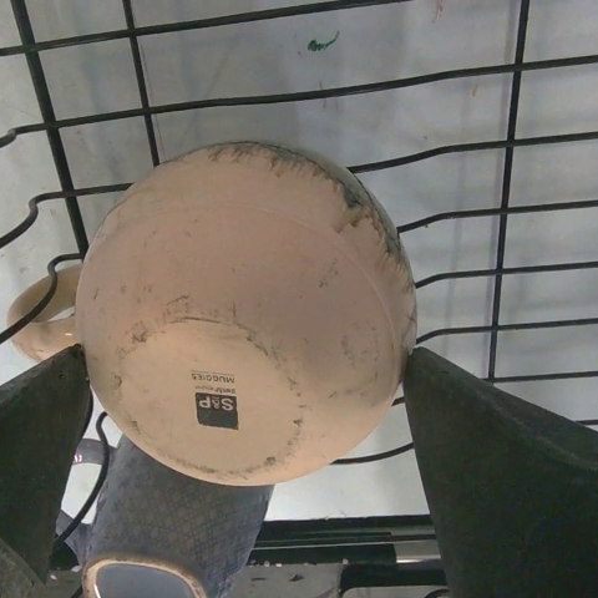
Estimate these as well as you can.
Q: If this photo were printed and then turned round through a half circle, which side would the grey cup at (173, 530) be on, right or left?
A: Right.
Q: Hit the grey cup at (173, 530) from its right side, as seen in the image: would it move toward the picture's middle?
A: No.
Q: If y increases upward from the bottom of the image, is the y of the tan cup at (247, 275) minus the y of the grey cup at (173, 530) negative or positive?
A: Positive.
